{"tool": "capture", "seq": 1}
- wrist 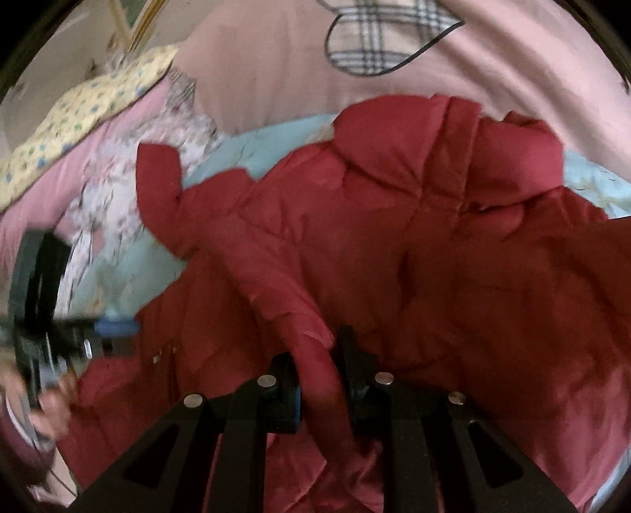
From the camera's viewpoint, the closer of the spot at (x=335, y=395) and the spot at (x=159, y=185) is the spot at (x=335, y=395).
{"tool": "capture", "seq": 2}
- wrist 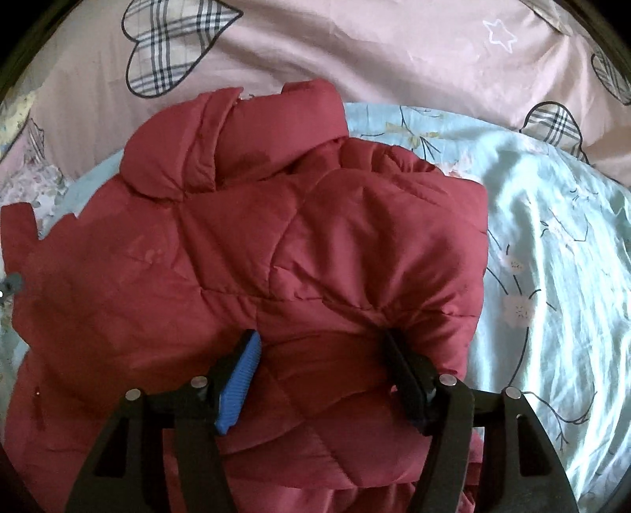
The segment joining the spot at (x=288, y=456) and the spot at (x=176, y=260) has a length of 120 mm.
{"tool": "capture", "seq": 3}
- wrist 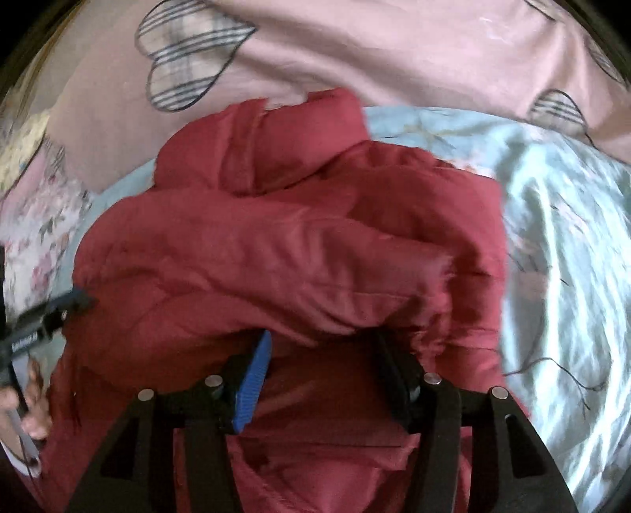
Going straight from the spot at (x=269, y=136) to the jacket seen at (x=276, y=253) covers 155 mm.
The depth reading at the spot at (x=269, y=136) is 204 mm.
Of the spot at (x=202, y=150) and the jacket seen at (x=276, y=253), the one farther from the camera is the spot at (x=202, y=150).
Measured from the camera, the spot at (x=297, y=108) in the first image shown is 363 mm away.
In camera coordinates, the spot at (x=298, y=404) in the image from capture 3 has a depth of 95 mm.
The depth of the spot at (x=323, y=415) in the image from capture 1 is 78 mm.
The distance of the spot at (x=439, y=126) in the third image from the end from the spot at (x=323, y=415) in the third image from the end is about 254 mm.
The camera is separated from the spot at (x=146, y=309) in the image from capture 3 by 116 mm.
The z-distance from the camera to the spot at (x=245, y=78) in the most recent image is 242 mm.
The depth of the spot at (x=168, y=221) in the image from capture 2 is 136 mm.
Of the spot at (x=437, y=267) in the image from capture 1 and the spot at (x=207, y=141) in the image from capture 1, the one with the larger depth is the spot at (x=207, y=141) in the image from capture 1.
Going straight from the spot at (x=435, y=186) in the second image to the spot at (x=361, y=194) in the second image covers 44 mm.
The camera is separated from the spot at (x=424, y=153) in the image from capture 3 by 184 mm.
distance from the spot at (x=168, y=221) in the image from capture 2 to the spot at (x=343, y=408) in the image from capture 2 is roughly 149 mm
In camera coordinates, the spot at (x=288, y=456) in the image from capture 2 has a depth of 71 mm.
